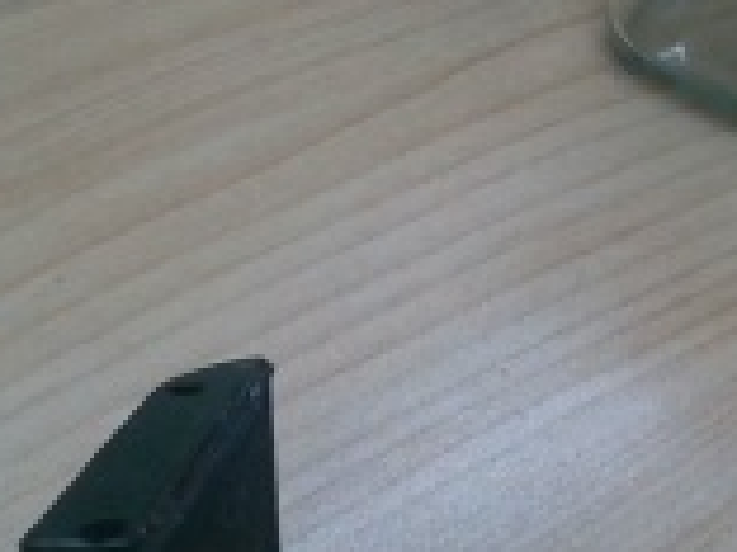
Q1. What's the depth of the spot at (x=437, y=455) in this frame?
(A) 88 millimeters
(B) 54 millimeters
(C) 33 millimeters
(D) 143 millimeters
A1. (D)

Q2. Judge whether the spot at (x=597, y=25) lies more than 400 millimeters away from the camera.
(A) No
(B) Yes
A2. (A)

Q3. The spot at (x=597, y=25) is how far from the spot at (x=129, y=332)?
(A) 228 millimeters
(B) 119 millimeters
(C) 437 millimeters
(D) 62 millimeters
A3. (B)

